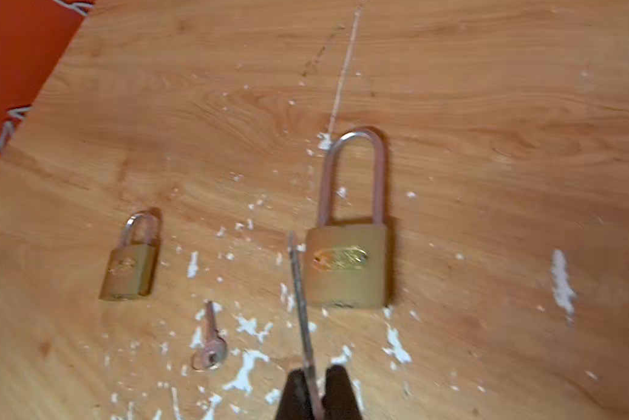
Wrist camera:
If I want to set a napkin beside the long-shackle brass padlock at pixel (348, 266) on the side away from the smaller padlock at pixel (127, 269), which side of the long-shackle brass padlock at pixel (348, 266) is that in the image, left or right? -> right
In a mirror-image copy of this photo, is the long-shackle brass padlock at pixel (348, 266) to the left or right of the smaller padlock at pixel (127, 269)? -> left
